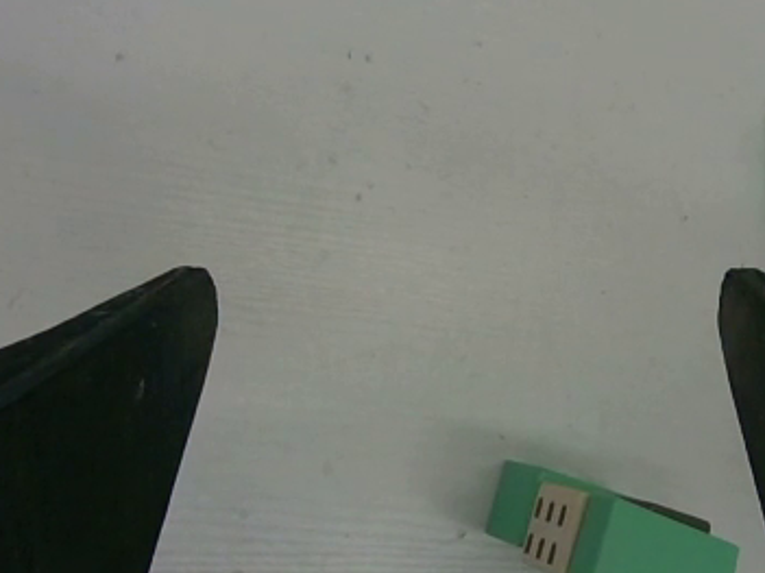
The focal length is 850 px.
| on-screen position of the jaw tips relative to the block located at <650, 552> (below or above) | above |
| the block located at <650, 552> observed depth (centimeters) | 28.3 |
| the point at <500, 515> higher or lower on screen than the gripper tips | lower |
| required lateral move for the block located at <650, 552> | right |
